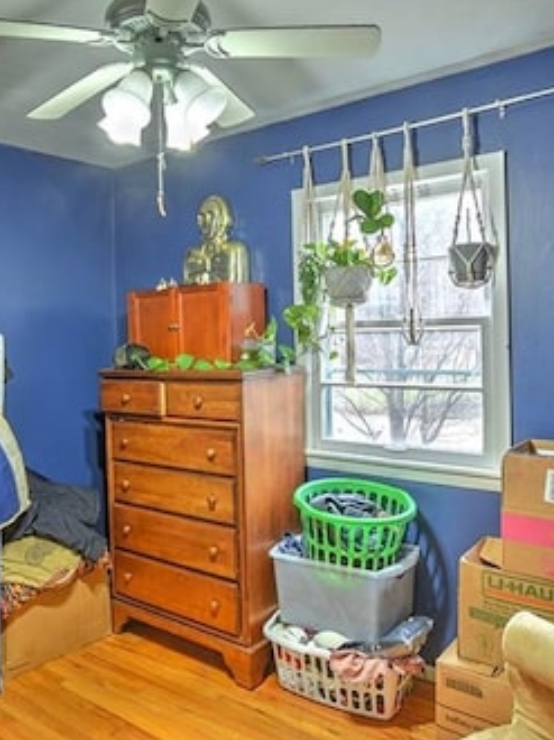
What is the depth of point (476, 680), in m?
2.00
